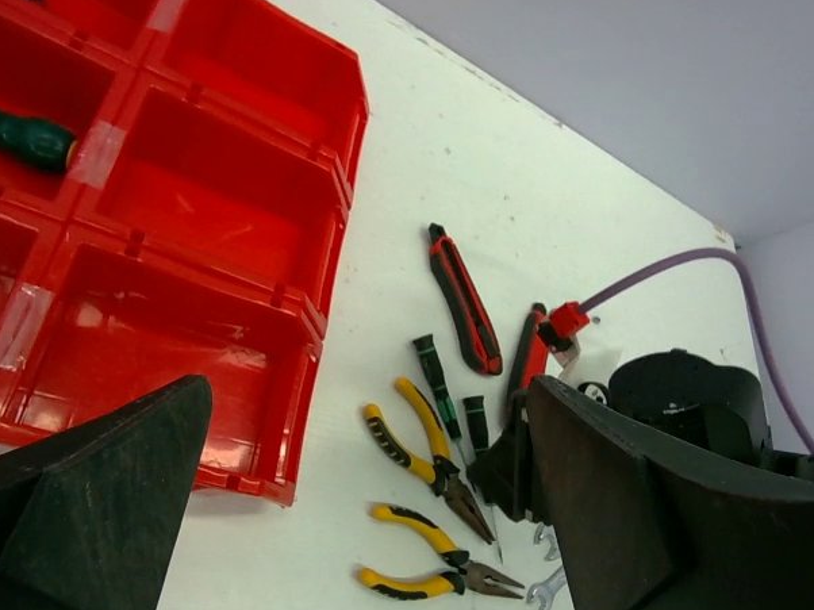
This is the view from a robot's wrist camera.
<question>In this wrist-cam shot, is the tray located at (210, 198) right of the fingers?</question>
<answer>no</answer>
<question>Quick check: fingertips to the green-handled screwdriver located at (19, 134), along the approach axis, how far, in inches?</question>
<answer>Still 8.5 inches.</answer>
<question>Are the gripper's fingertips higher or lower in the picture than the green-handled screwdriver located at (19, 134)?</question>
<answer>In the picture, the gripper's fingertips appear lower than the green-handled screwdriver located at (19, 134).</answer>
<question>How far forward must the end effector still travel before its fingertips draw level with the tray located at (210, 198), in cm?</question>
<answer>Around 25.8 centimeters to go.</answer>
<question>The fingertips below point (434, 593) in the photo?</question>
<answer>No.</answer>
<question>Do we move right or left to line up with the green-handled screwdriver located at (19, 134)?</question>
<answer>From what I can see, left.</answer>
